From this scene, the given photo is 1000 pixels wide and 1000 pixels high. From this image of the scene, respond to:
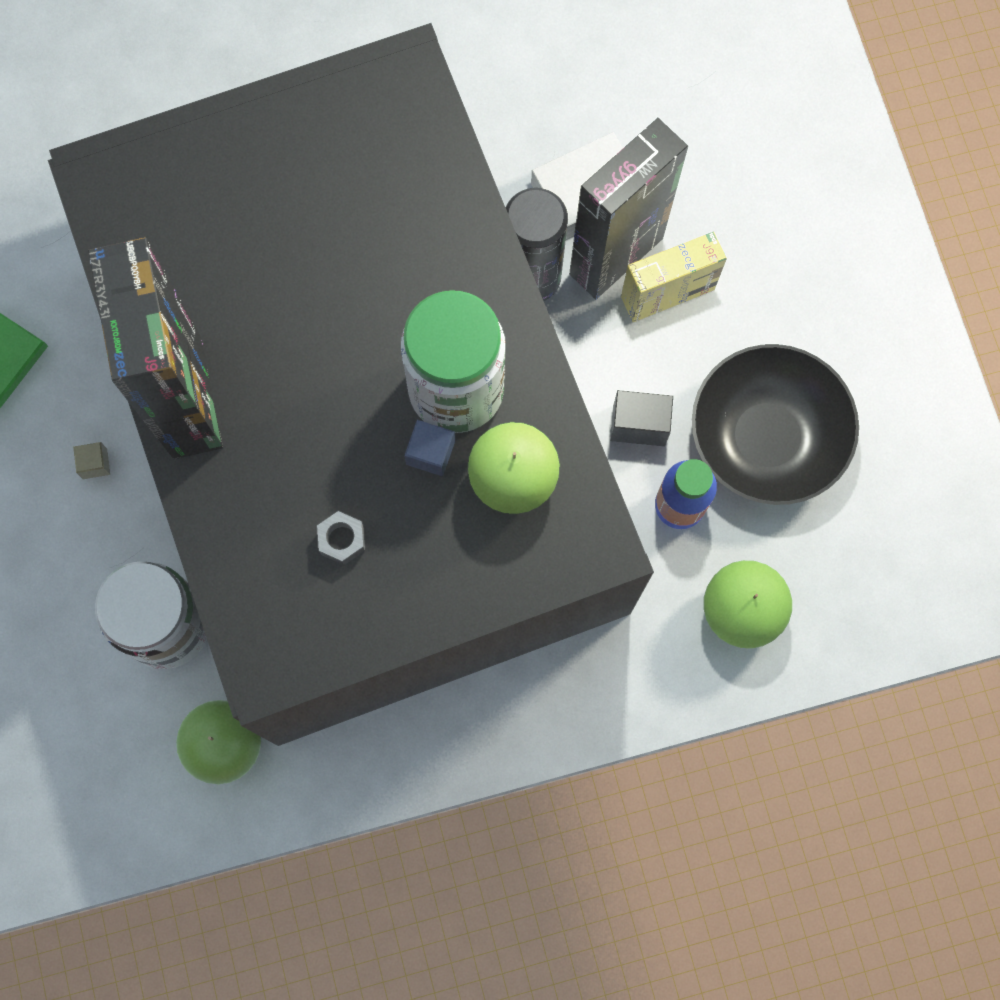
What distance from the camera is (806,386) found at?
4.361 ft

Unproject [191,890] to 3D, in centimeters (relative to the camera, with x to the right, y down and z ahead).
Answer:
(-40.2, 50.8, 197.4)

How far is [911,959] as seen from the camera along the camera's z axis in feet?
6.425

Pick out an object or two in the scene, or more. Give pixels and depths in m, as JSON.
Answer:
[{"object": "nut", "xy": [331, 526], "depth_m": 1.102}, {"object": "block", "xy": [430, 448], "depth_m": 1.101}]

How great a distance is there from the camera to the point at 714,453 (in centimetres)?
131.5

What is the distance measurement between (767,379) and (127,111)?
63.7 cm

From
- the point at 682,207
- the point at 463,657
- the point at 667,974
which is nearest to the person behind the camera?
the point at 463,657

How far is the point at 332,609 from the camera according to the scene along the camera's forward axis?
1102 millimetres

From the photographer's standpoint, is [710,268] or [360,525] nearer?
[360,525]

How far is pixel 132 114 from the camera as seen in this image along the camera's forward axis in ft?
4.606

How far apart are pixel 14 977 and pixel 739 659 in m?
1.160

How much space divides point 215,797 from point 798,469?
57.0cm

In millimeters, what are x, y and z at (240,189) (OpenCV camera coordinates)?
(-202, -241, 1178)

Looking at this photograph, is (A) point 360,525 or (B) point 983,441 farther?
(B) point 983,441

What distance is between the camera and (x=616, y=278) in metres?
1.358

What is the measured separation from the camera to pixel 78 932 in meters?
1.961

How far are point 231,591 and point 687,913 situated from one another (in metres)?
1.079

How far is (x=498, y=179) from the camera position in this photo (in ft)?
4.562
